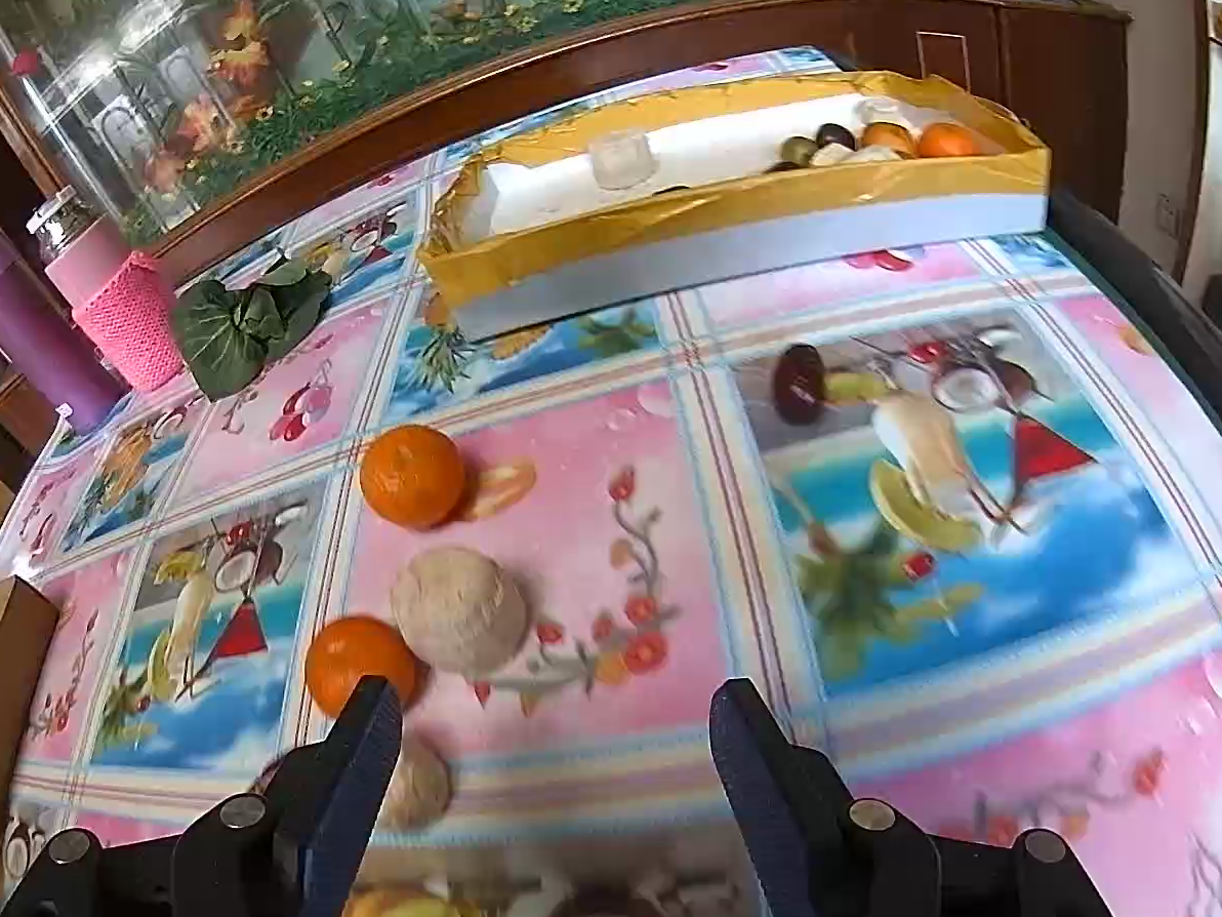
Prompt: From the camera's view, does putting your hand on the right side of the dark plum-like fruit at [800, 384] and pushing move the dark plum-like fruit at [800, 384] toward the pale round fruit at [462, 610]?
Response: Yes

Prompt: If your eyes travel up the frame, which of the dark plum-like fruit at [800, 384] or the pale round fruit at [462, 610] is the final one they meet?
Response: The dark plum-like fruit

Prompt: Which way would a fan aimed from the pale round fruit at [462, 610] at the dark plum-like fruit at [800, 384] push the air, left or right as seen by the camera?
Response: Right

